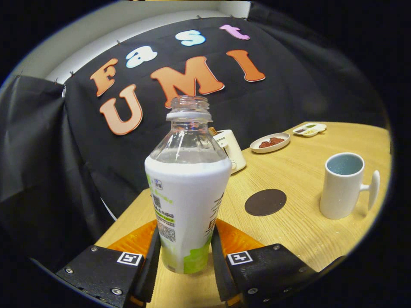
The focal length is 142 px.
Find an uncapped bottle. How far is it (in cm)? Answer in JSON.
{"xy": [187, 190], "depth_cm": 7.7}
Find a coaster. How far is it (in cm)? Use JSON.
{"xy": [265, 202], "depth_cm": 22.7}
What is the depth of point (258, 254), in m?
0.061
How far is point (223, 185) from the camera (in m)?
0.086
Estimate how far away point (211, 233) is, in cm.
10.6
